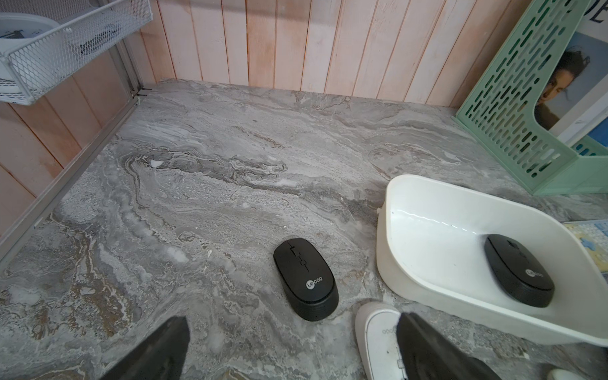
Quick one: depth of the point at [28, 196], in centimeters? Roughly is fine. 32 centimeters
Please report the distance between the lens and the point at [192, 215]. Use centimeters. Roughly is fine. 31 centimeters
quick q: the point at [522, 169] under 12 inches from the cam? no
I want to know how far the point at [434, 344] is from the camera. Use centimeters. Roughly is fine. 8 centimeters
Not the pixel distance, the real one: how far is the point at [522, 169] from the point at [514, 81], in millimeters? 165 millimeters
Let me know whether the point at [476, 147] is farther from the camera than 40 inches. no
